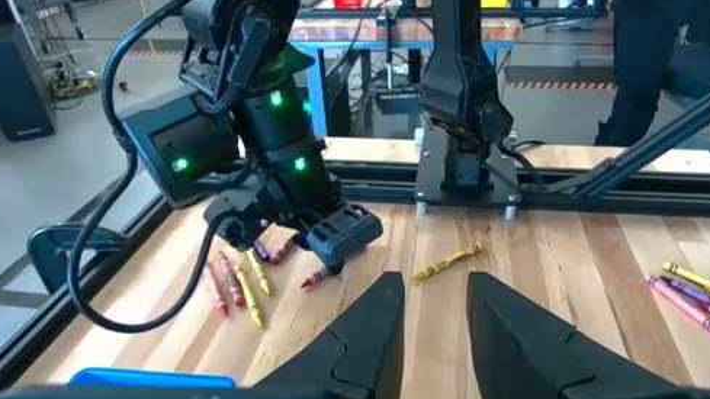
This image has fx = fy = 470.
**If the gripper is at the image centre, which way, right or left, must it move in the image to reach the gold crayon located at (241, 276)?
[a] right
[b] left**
b

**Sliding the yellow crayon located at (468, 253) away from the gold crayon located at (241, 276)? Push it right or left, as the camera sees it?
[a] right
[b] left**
a

